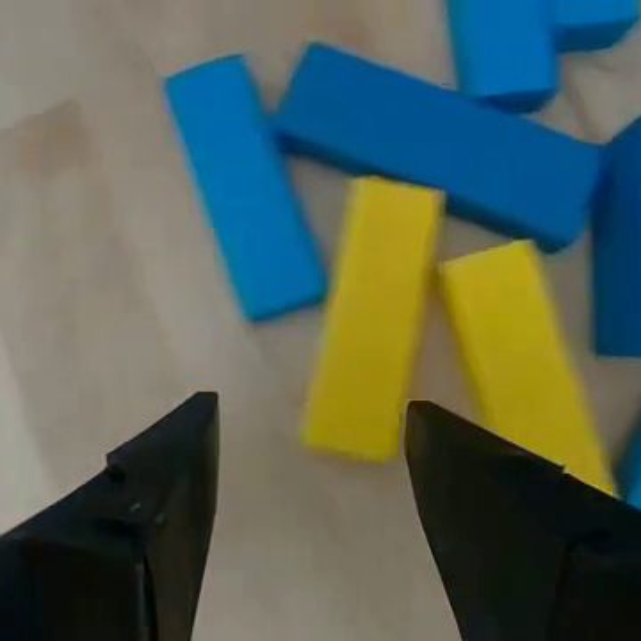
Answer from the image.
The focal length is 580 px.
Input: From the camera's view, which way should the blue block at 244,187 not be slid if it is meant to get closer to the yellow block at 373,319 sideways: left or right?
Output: left
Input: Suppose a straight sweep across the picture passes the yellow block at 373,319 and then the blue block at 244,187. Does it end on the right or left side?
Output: left
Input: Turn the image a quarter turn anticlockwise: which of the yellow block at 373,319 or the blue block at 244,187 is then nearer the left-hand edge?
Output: the blue block
